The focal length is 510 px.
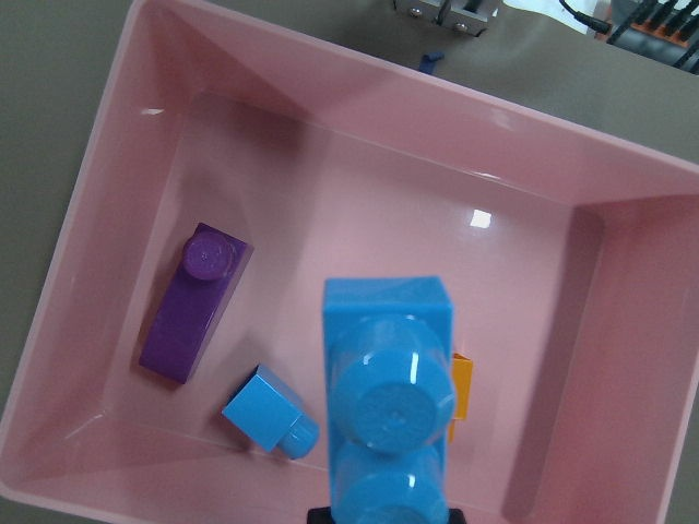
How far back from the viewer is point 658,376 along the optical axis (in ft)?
0.93

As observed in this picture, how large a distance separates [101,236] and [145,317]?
82mm

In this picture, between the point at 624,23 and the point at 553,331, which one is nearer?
the point at 553,331

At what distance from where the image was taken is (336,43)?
348mm

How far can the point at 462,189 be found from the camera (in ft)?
1.16

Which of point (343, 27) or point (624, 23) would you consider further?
point (624, 23)

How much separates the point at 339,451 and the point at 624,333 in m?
0.26

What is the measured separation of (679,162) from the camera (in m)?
0.26

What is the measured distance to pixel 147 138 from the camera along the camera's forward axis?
28.6 cm

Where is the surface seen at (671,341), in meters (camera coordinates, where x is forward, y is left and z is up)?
(0.283, -0.179, -0.043)

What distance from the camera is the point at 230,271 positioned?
29.6cm

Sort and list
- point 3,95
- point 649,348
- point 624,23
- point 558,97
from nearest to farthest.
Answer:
1. point 649,348
2. point 3,95
3. point 558,97
4. point 624,23

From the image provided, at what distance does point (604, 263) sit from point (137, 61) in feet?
1.05

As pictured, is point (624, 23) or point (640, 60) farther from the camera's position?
point (624, 23)

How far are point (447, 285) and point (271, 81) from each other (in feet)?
0.57

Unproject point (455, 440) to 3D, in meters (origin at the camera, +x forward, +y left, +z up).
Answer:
(0.349, -0.073, -0.121)

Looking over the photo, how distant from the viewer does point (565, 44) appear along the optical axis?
1.204 ft

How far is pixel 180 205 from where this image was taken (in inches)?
13.10

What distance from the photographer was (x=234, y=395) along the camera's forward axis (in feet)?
1.04

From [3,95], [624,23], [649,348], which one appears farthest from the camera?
[624,23]

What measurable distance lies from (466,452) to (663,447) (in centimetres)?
12.3

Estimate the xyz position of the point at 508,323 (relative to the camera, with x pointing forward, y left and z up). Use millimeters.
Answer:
(355, -111, -41)

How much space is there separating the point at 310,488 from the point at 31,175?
0.27m
